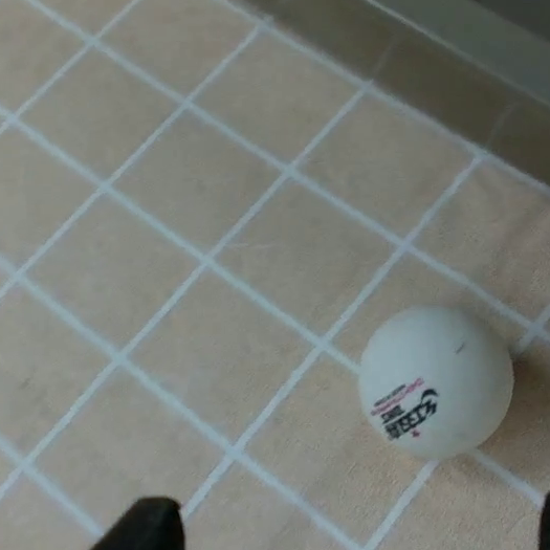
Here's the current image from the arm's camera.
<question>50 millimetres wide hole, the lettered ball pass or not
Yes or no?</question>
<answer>yes</answer>
